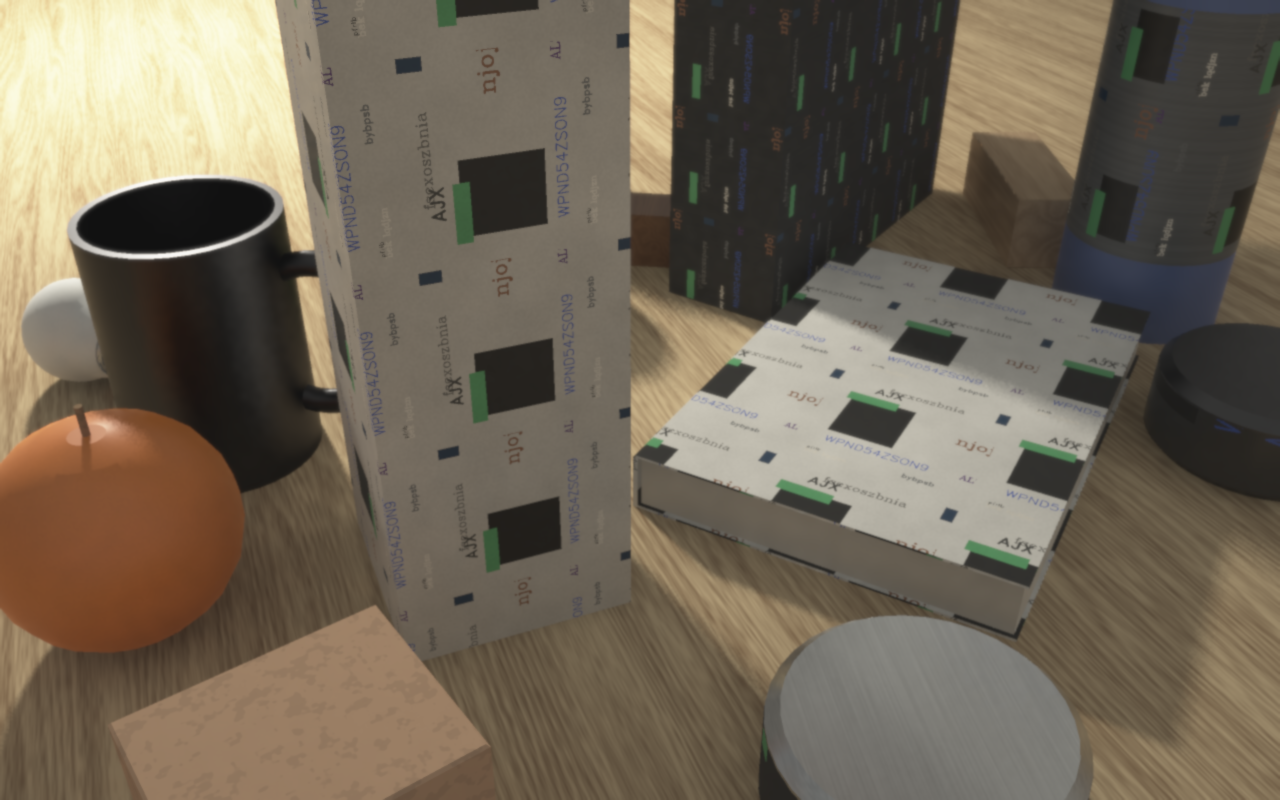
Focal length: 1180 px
Which object lies further away from the lens, the cube near [650, 229] or the point at [226, 370]?
=> The cube near [650, 229]
What's the depth to the book near [903, 432]? Give it in inches.
=> 17.4 inches
How much distance separates the camera from the point at [169, 23]? Give it in inches.
=> 39.4 inches
Could you estimate how far the mug near [206, 316] is from the camera? Give it in inches.
=> 16.1 inches
does the point at [575, 310] sit closer to the lens than the point at [140, 731] does
Yes or no?
=> No
How far back from the lens is the point at [169, 648]? Give it in inches.
=> 14.9 inches
What distance is the point at [806, 547] from the camera at? Give it in inches.
=> 16.2 inches
Now find how far the cube near [650, 229] is from the book near [903, 432]. Give it in inches.
=> 8.2 inches
